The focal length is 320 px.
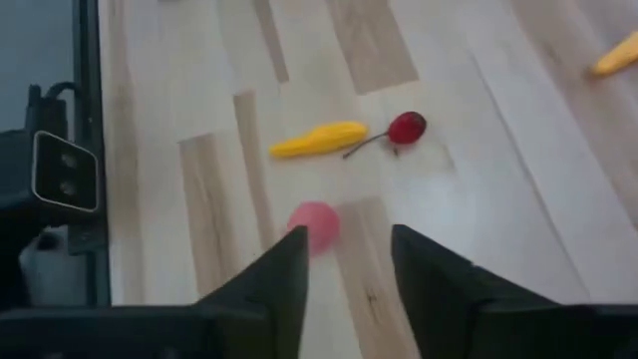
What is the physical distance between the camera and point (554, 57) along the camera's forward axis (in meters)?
0.23

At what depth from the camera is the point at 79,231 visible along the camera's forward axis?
20.8 cm

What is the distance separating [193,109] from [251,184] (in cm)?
7.5

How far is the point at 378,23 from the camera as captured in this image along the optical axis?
246mm

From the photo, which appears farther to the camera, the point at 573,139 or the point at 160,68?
the point at 160,68

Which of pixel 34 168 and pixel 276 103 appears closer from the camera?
pixel 34 168

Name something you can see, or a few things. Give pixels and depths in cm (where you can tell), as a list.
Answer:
- dark red cherry (406,127): 20.1 cm
- pink ball (314,221)

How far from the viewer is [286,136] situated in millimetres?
223

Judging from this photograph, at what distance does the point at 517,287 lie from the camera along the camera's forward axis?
0.06 m

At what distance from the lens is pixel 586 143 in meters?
0.21

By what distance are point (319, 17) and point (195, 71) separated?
0.342ft

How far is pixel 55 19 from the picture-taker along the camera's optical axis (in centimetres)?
27.0

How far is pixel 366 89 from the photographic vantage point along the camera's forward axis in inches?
9.04

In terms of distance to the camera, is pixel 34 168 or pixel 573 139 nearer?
pixel 34 168

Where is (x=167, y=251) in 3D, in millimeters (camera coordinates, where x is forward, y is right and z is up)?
(204, -97, -45)

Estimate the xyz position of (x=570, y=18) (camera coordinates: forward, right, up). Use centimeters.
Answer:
(23.6, 18.5, 12.1)

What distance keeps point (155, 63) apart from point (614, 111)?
0.33 metres

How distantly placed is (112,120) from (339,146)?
0.17 metres
